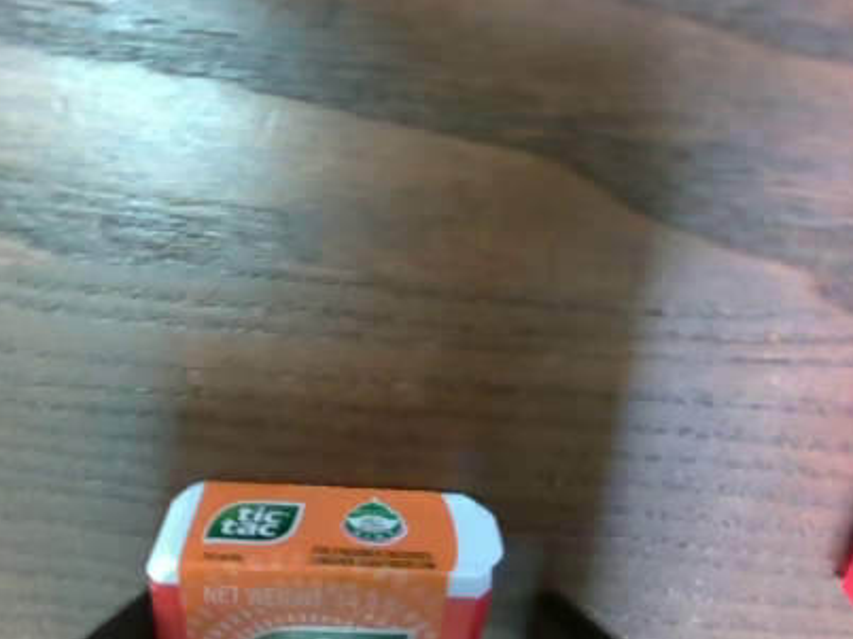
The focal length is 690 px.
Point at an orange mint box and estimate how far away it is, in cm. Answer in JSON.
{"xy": [321, 584], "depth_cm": 7.4}
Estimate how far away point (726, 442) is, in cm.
8.2
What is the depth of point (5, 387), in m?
0.081
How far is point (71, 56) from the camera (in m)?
0.065
